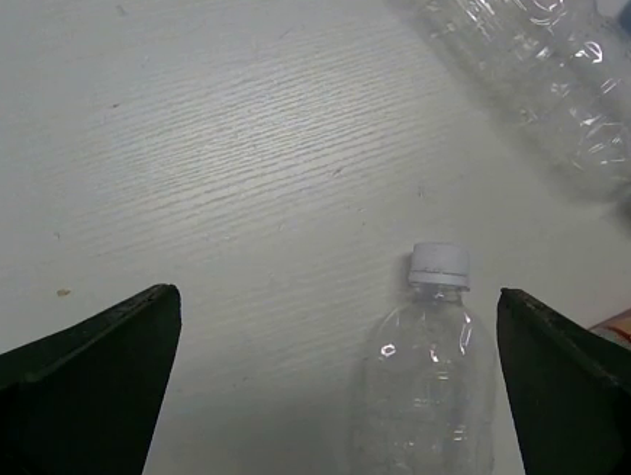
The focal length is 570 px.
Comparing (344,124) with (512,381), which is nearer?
(512,381)

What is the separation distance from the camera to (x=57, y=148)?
30.5 cm

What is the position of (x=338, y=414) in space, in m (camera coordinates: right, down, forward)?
(0.013, 0.098, 0.314)

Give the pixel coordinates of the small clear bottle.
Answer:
[422,435]

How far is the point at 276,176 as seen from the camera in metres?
0.32

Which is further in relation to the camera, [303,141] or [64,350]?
[303,141]

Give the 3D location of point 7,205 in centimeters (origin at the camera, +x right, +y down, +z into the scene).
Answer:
(-15.7, -1.6, 30.2)

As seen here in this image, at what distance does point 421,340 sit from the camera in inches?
12.63

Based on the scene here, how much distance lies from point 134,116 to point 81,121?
2.6cm

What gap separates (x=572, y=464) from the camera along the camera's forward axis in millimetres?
94

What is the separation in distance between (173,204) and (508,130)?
19.7cm

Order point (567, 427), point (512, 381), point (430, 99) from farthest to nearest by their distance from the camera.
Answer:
point (430, 99)
point (512, 381)
point (567, 427)

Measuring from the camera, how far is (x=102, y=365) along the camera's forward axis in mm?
109

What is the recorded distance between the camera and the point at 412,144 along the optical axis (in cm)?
32.4

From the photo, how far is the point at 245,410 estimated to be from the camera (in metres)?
0.31

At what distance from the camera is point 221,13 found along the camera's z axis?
0.32m

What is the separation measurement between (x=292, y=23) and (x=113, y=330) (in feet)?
0.82

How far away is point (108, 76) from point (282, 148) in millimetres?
99
